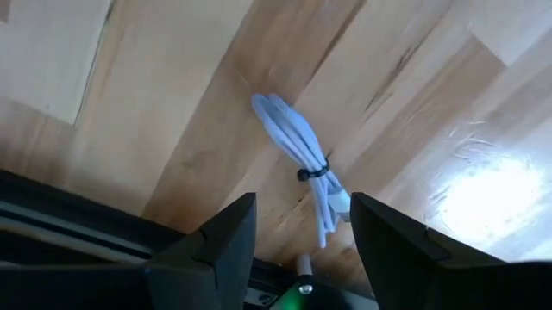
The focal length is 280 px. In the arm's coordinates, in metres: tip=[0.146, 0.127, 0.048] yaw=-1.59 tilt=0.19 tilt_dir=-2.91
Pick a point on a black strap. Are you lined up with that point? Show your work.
Black strap: at (305, 175)
Where the gripper would land: (298, 148)
Offset right in the picture ~ 0.005 m
Offset up in the picture ~ -0.022 m
Picture right, in the arm's axes = (cos(yaw), sin(yaw)) = (cos(-1.59), sin(-1.59)) = (-0.019, -1.000)
Picture up, in the arm's axes = (-sin(yaw), cos(yaw)) = (1.000, -0.019)
Move = offset right * picture right + offset up * picture up = 0.005 * (-0.019, -1.000) + (-0.022) * (1.000, -0.019) = (-0.022, -0.005) m
Goal = tip + move = (0.146, 0.127) + (-0.022, -0.005) = (0.124, 0.122) m
Length of the move = sqrt((-0.022)**2 + (-0.005)**2) = 0.023 m
Lined up (within 0.02 m)? 0.023 >= 0.02, so no
